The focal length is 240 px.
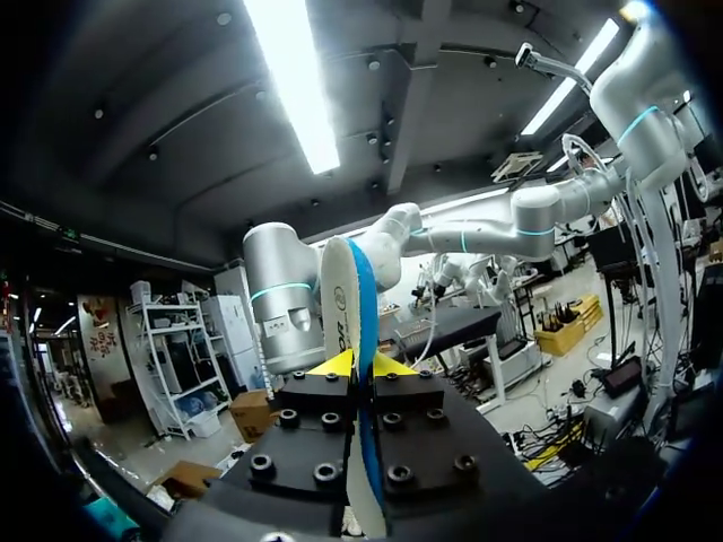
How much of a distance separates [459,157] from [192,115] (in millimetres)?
4896

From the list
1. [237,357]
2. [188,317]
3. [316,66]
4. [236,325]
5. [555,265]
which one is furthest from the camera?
[555,265]

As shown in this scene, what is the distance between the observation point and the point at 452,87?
8.157ft

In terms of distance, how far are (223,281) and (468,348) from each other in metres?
4.811

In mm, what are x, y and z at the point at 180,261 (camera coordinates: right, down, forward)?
(-3230, -64, 3297)

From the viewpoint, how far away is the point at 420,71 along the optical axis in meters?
1.784

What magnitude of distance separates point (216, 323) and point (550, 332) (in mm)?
4783

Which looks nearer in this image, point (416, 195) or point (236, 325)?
point (236, 325)

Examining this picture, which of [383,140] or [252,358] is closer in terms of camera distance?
[383,140]

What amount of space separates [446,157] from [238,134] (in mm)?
3943

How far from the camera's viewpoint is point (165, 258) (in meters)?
2.900

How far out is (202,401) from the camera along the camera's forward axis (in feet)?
7.647

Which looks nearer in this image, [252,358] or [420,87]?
[420,87]

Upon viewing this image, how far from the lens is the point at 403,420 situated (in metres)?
0.067

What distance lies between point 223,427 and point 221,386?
86.1cm

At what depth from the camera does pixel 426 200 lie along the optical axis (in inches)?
188.95

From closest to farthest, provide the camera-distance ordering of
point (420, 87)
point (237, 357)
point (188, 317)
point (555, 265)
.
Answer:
point (420, 87) → point (188, 317) → point (237, 357) → point (555, 265)

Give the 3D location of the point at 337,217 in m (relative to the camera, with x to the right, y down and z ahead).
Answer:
(-0.548, -0.982, 4.831)

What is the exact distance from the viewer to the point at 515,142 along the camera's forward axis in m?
3.863

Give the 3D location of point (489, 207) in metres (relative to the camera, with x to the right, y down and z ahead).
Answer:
(3.132, -1.443, 5.247)

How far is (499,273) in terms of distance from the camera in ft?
5.726

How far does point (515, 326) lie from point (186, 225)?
5.054 m

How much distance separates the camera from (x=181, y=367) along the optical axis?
7.391 ft
